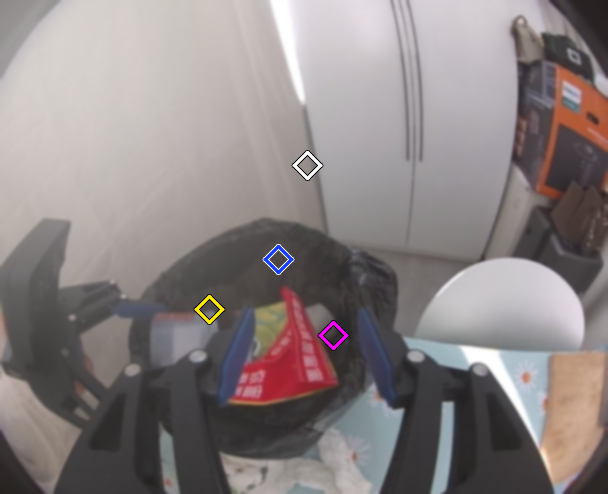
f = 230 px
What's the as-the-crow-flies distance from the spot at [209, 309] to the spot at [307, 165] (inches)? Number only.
37.8

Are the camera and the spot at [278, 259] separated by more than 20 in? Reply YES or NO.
NO.

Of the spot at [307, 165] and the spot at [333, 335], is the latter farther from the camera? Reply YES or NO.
NO.

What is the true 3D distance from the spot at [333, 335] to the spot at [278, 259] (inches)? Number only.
5.2

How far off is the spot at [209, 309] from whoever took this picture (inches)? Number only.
12.1

